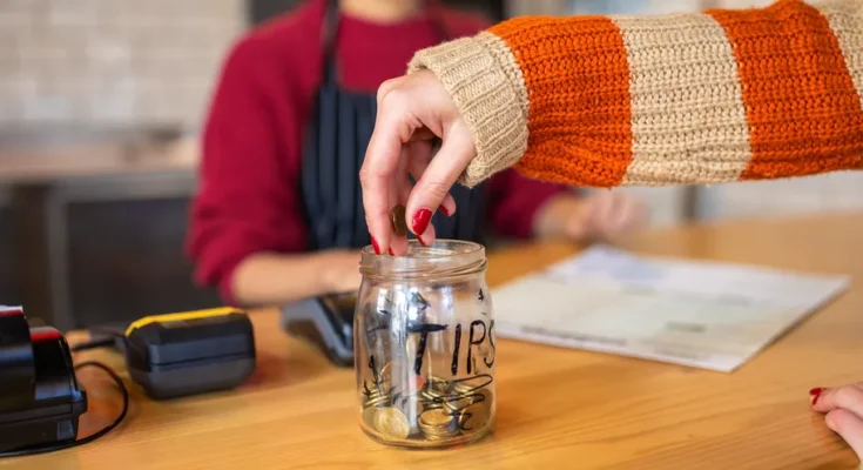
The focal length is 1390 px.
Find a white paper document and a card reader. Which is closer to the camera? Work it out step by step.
White paper document: pixel (659, 307), depth: about 108.6 cm
Card reader: pixel (190, 351), depth: about 85.7 cm
Comparison: 85.7 < 108.6
Closer: card reader
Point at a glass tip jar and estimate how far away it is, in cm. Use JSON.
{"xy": [426, 346], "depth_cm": 79.4}
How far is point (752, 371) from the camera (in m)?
0.906
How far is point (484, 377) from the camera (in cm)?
80.7
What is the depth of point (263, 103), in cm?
140.6
